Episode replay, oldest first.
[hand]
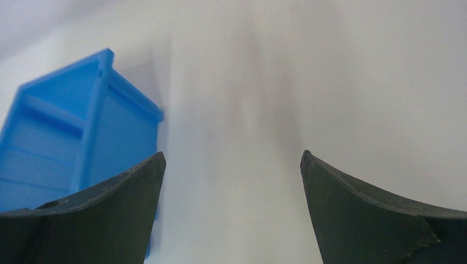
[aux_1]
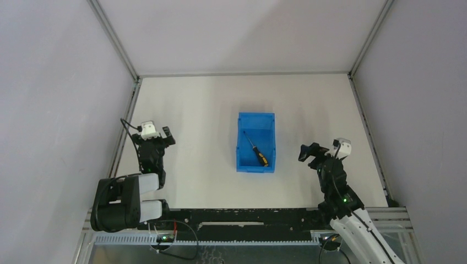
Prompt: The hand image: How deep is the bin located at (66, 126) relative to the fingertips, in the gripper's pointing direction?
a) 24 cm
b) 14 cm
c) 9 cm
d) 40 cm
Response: b)

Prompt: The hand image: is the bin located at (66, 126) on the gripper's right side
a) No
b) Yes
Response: a)

